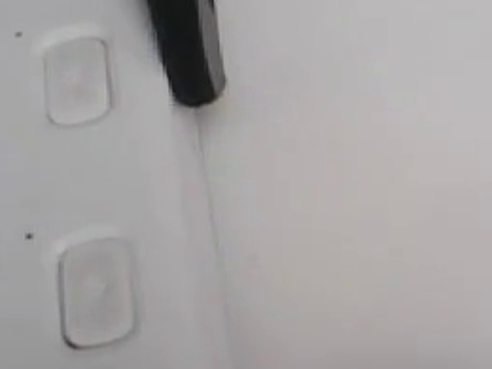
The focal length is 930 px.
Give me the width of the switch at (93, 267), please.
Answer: 11 mm
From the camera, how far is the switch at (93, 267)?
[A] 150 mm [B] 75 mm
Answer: A
